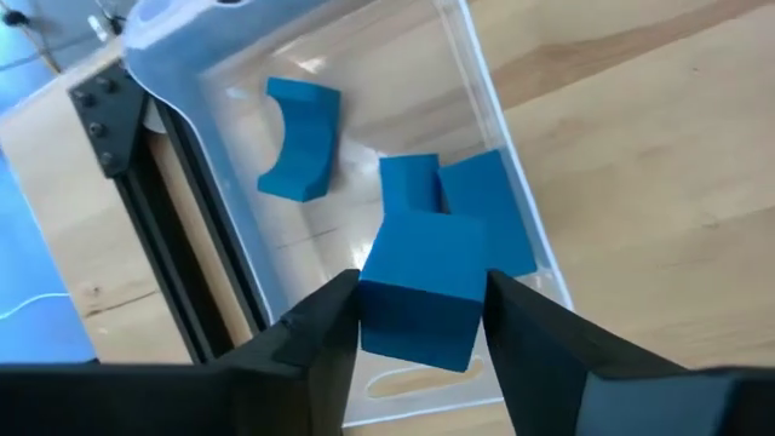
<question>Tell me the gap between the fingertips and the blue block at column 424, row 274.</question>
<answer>About 1.7cm</answer>
